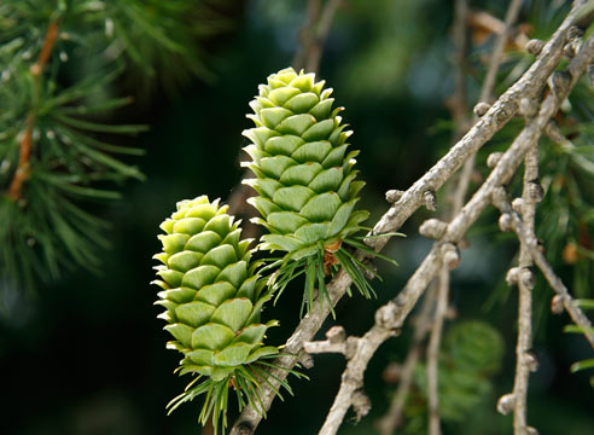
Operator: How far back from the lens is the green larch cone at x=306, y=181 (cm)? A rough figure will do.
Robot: I'd say 16 cm.
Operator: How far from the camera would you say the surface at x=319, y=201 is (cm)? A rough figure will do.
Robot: I'd say 16 cm.
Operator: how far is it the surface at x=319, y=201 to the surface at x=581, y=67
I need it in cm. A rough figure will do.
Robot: roughly 5 cm
